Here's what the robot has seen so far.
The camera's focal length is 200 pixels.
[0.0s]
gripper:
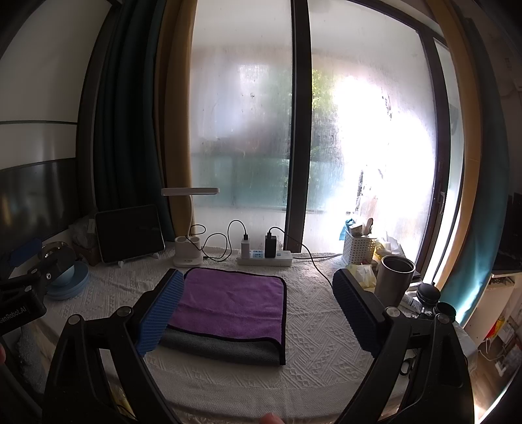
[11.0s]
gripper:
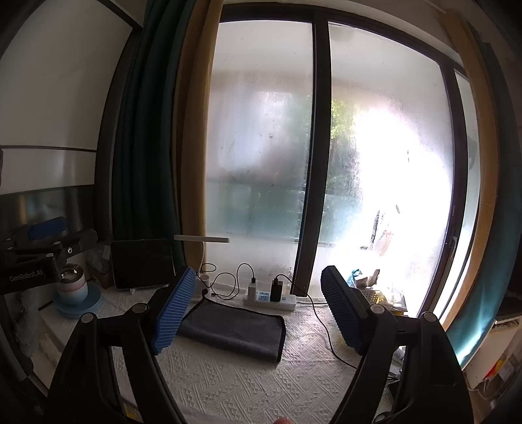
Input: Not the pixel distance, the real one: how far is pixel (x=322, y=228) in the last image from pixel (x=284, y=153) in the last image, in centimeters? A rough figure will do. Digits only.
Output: 34
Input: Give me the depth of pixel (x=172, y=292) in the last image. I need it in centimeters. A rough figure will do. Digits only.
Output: 9
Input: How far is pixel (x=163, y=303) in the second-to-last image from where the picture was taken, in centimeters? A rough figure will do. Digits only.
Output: 8
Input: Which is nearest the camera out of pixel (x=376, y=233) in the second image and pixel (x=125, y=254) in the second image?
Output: pixel (x=125, y=254) in the second image
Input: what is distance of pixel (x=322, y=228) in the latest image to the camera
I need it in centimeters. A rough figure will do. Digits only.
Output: 80
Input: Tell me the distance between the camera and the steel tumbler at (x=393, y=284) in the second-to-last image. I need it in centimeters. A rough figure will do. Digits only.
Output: 35
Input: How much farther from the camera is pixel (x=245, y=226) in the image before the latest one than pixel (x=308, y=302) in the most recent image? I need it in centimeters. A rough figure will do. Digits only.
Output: 19
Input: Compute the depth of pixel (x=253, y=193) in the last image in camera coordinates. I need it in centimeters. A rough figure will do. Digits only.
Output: 84
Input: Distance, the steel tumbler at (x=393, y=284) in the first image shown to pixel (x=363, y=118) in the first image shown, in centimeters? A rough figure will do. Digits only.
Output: 69
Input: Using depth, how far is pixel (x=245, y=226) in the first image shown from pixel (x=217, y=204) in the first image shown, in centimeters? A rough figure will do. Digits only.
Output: 16
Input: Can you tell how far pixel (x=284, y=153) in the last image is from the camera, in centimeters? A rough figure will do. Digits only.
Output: 79
